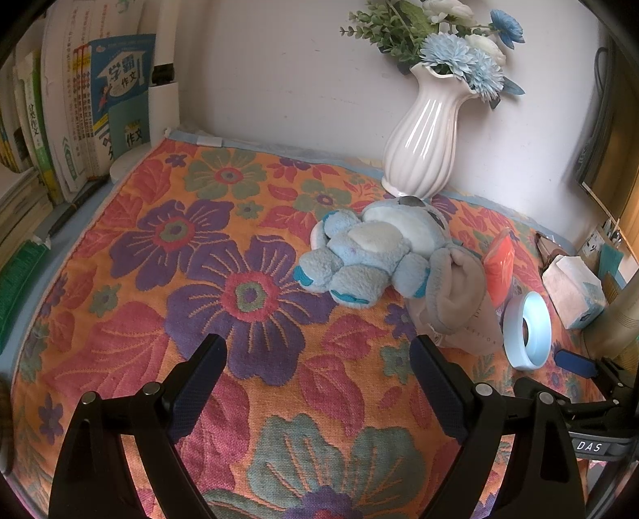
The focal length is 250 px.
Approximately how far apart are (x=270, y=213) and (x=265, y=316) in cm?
10.8

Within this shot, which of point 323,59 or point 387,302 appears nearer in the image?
point 387,302

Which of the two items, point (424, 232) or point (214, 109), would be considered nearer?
point (424, 232)

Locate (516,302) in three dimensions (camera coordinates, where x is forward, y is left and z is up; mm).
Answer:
(162, -167, -35)

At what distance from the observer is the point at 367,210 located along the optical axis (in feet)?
0.589

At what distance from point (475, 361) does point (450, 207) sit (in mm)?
233

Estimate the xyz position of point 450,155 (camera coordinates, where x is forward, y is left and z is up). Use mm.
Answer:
(248, -154, 124)

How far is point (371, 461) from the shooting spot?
0.097 m

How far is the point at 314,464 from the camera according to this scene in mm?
92

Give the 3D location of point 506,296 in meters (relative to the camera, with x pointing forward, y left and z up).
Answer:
(0.162, -0.153, -0.029)

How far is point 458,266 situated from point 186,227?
207 mm

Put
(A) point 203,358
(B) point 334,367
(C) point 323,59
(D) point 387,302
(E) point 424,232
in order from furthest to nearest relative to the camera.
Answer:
(C) point 323,59, (D) point 387,302, (E) point 424,232, (B) point 334,367, (A) point 203,358

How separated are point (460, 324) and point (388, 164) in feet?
0.763

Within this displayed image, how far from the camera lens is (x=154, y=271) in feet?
0.504

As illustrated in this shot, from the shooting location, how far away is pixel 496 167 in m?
0.371

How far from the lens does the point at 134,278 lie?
5.71 inches

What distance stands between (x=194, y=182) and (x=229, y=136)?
17.1cm

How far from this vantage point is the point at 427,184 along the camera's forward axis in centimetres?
26.9

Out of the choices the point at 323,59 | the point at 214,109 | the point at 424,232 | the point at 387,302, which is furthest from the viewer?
the point at 214,109

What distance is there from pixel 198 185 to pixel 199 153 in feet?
0.212

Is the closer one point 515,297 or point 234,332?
point 234,332

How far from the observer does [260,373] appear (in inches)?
4.87

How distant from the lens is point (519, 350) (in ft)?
0.453
